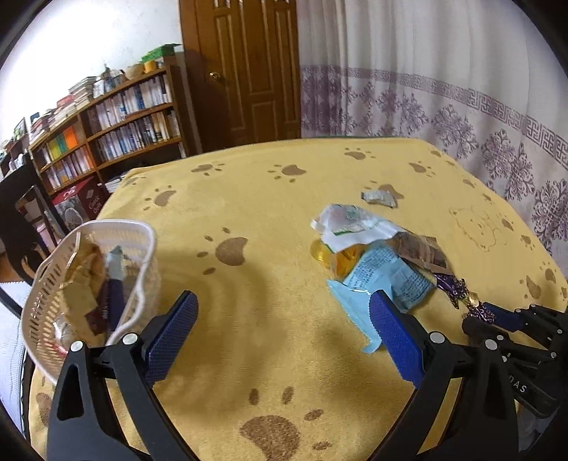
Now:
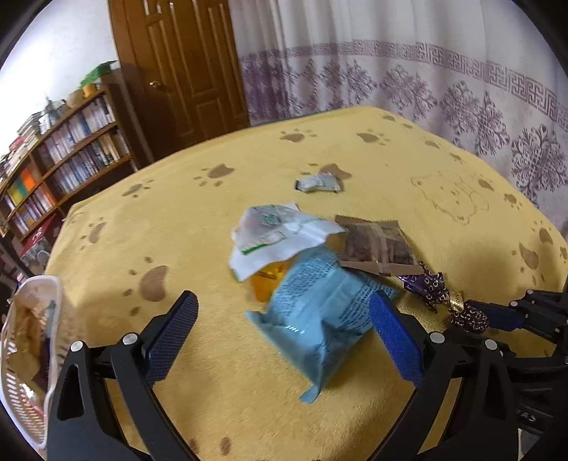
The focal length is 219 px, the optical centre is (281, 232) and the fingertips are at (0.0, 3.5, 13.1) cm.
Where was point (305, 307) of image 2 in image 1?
[379, 277]
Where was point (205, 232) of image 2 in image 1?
[283, 218]
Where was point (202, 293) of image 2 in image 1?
[281, 266]
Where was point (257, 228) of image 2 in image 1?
[343, 219]
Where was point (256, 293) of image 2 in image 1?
[337, 267]
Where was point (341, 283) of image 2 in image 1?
[401, 267]
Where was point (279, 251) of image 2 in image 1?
[362, 237]
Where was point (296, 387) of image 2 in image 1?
[358, 344]
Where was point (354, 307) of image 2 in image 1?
[408, 284]
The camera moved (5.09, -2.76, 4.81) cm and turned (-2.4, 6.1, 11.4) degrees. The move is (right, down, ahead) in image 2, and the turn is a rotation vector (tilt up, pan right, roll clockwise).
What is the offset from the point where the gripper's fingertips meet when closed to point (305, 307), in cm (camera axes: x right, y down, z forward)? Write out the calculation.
Same point in image 1: (379, 277)
Lens distortion: small
Corrected for the turn = (379, 277) rotated by (2.4, -6.1, -11.4) degrees = (357, 249)
Shift in y = 249 − 307 = -58 px
Pixels from centre = 249 − 232 = 17 px
Depth = (focal length × move down − pixels from centre × move ahead) ÷ shift = (219 × (-2.76) − 17 × 4.81) ÷ (-58) = (-604.44 − 81.77) ÷ (-58) = -686.21 ÷ (-58) = 11.8 cm
Right of the camera ≈ 1.3 cm
Down from the camera ≈ 4.3 cm
Offset = (right, down, depth) − fingertips = (1.3, 4.3, 11.8) − (0.0, 3.5, 13.1) = (1.3, 0.8, -1.3) cm
Between the fingers? yes
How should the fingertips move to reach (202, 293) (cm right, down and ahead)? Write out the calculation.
Same point in image 1: (281, 266)
Lens distortion: too large to triangulate
Estimated depth ≈ 17.6 cm
Right of the camera ≈ -6.8 cm
Down from the camera ≈ 5.3 cm
Offset = (right, down, depth) − fingertips = (-6.8, 5.3, 17.6) − (0.0, 3.5, 13.1) = (-6.8, 1.8, 4.5) cm
Between the fingers? no
